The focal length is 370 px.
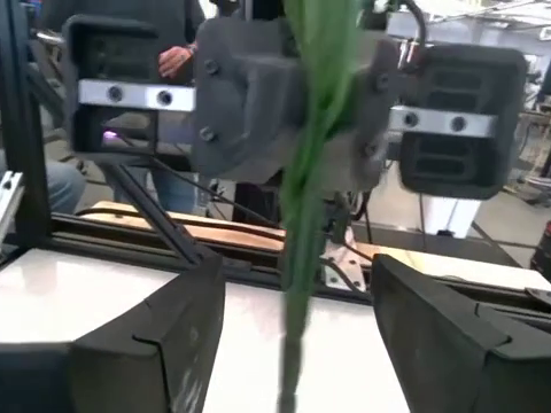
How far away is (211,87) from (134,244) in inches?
16.34

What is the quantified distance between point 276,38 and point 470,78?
87 millimetres

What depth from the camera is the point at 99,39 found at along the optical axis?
158mm

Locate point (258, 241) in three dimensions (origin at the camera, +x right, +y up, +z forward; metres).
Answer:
(-0.026, -0.054, 0.571)

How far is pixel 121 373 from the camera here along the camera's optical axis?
4.6cm

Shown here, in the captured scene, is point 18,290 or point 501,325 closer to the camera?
point 501,325

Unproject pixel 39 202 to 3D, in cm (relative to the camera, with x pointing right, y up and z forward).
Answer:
(-30.2, 0.5, 46.3)

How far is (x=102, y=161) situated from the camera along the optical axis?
0.528 ft

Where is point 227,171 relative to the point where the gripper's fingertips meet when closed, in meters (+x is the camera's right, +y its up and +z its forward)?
(-0.025, 0.032, 0.028)

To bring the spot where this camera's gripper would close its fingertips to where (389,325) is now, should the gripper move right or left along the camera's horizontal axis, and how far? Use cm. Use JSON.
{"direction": "right", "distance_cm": 2.1}

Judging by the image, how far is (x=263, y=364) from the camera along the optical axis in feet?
1.206

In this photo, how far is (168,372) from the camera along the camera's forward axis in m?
0.062

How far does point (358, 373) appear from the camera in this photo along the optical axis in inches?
14.71

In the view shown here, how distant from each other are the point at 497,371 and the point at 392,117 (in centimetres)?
11.9

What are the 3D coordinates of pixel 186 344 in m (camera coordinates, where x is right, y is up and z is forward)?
(-0.017, -0.027, 0.070)

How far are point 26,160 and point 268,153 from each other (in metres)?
0.441

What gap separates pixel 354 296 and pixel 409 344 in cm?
41.3

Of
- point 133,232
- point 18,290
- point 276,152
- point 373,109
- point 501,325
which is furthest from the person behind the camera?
point 133,232

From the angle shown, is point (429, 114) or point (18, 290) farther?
point (18, 290)

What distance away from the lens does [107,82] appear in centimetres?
15.4

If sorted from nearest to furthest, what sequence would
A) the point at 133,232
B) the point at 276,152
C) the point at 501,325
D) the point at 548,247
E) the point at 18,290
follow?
the point at 501,325
the point at 276,152
the point at 18,290
the point at 133,232
the point at 548,247

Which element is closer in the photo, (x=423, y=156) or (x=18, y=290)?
(x=423, y=156)

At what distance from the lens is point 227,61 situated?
5.21 inches

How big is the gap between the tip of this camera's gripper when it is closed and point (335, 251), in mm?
433

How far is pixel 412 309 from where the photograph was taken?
81mm

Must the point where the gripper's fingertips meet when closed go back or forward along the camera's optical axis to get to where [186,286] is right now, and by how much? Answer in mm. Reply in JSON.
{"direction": "back", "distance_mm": 28}

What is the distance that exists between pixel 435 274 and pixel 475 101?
1.506ft
